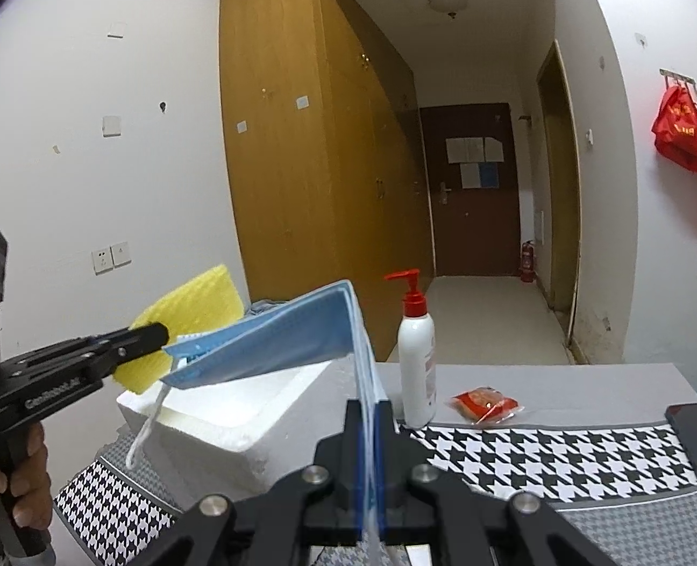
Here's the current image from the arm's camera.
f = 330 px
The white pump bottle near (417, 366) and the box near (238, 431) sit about 235 millimeters from each other.
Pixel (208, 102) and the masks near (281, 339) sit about 1776 millimeters from each other.
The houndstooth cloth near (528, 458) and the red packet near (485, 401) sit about 99 millimeters from each other.
